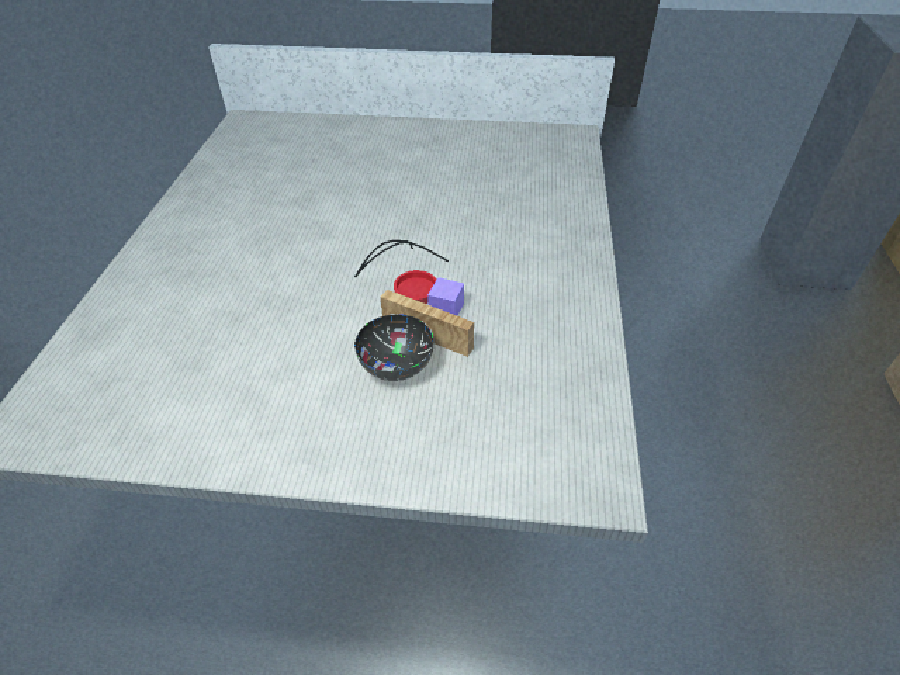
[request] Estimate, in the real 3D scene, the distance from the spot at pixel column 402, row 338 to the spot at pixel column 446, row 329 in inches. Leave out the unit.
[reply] 2.9
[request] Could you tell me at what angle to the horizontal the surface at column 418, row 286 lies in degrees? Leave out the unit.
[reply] 0
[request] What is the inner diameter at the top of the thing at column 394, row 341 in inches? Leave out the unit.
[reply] 4.4
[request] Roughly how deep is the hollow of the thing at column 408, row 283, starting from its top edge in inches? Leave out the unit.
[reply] 0.5
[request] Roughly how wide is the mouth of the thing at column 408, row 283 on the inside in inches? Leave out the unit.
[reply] 2.6
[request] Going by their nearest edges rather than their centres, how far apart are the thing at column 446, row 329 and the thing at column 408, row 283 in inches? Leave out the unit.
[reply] 1.4
